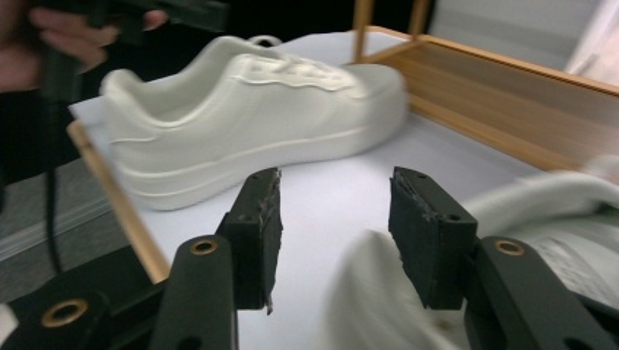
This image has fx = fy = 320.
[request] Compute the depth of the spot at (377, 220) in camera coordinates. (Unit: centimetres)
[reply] Approximately 25.0 centimetres.
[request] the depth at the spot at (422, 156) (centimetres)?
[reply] Somewhere near 30.9 centimetres.
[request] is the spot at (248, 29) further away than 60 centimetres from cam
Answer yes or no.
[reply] yes
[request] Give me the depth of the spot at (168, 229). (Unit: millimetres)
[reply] 249 millimetres, roughly.
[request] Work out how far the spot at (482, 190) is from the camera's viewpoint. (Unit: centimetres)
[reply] Maybe 27.2 centimetres.
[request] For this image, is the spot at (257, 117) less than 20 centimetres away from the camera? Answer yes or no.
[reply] no
